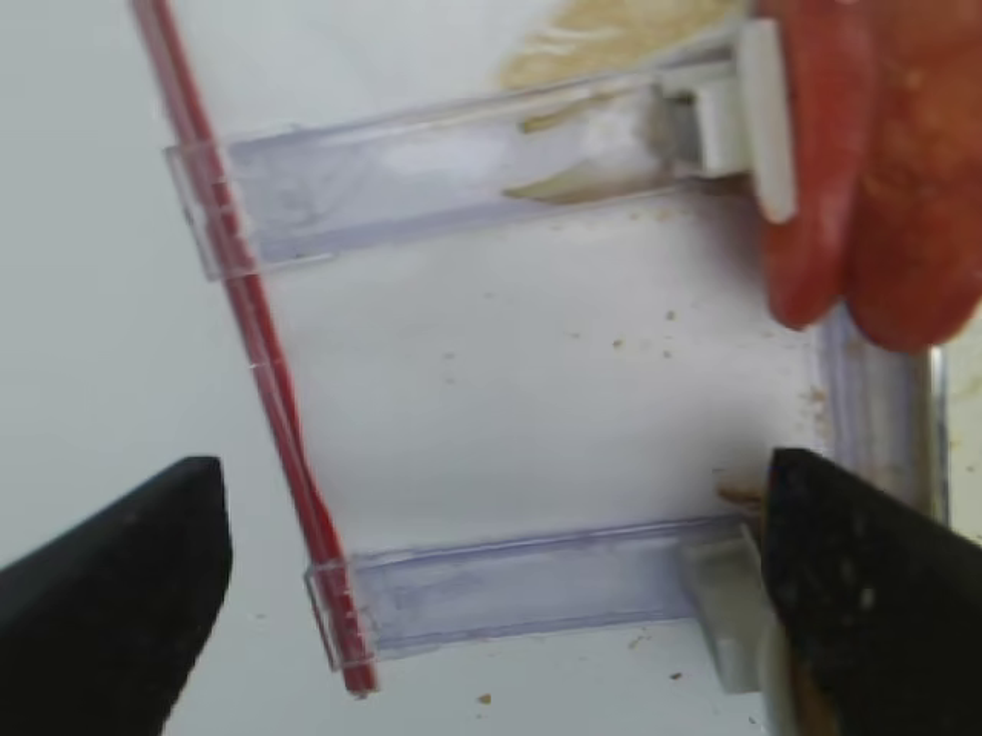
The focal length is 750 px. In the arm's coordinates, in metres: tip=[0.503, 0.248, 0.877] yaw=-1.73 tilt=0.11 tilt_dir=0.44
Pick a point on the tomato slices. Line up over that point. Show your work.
Tomato slices: pixel (867, 170)
Where the gripper would land: (514, 325)
Gap right in the picture ≈ 0.078 m
Gap up in the picture ≈ 0.047 m
Picture right, in the arm's axes = (cos(yaw), sin(yaw)) = (cos(-1.73), sin(-1.73)) = (-0.159, -0.987)
Picture up, in the arm's axes = (-sin(yaw), cos(yaw)) = (0.987, -0.159)
Move = gap right × picture right + gap up × picture up = 0.078 × (-0.159, -0.987) + 0.047 × (0.987, -0.159) = (0.034, -0.084) m
Target = tip + move = (0.503, 0.248) + (0.034, -0.084) = (0.537, 0.164) m
Length of the move = √(0.034² + (-0.084)²) = 0.091 m
Already lined up (within 0.02 m)? 0.091 ≥ 0.02, so no
